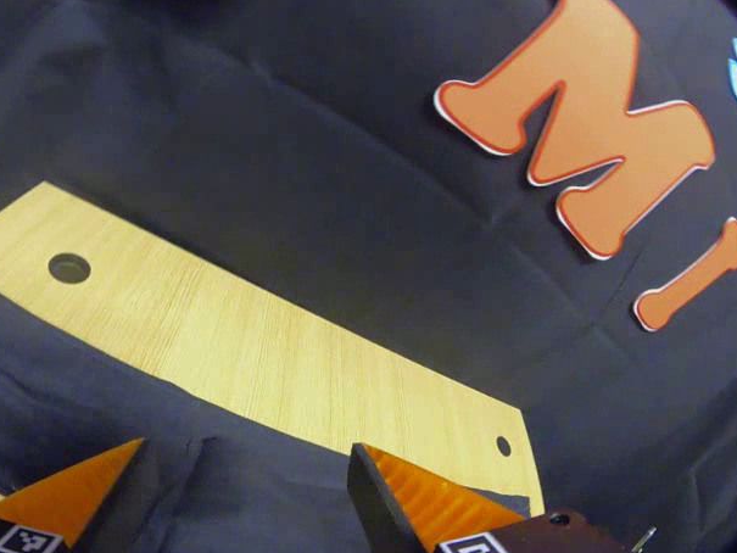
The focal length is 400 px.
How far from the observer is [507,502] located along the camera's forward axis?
0.62m

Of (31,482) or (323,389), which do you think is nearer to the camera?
(31,482)

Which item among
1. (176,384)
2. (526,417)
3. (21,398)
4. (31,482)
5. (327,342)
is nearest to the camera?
(31,482)

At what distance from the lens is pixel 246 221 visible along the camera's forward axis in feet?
1.72

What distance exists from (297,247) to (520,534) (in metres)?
0.51

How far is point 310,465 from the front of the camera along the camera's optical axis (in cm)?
41.6

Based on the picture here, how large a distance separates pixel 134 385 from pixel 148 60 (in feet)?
1.45

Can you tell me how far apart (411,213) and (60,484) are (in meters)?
0.48

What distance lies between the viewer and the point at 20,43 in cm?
28.0

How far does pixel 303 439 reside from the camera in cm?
44.7

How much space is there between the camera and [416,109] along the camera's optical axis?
1.301ft

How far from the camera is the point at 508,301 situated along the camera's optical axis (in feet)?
2.00

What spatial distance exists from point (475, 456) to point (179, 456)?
0.57 m

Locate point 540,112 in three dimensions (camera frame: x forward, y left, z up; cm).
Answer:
(37.5, -20.7, 20.2)

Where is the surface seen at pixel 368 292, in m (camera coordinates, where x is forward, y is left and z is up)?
(0.605, -0.001, -0.029)

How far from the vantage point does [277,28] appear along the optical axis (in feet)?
1.08

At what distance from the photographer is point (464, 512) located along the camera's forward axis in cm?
9.6

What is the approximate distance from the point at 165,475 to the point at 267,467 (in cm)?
12.1

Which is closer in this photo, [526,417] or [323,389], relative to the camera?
[323,389]

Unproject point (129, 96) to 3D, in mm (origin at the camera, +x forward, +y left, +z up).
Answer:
(385, 287, 274)

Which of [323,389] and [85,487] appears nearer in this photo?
[85,487]

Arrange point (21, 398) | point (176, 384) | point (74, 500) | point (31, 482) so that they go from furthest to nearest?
1. point (176, 384)
2. point (21, 398)
3. point (31, 482)
4. point (74, 500)

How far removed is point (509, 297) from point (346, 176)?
339 mm
